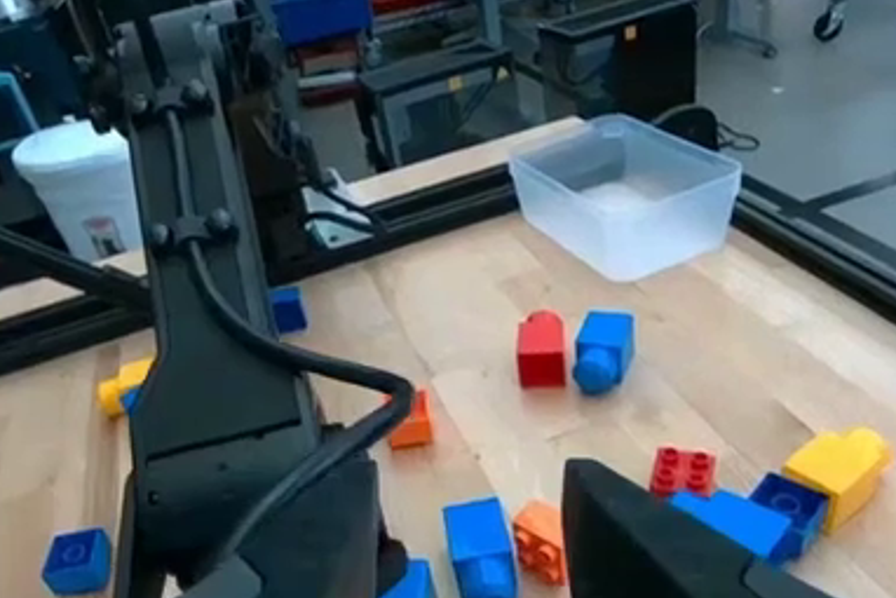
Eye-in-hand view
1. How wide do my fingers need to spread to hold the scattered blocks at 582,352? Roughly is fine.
4 centimeters.
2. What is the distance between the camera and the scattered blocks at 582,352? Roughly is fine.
51 centimeters.
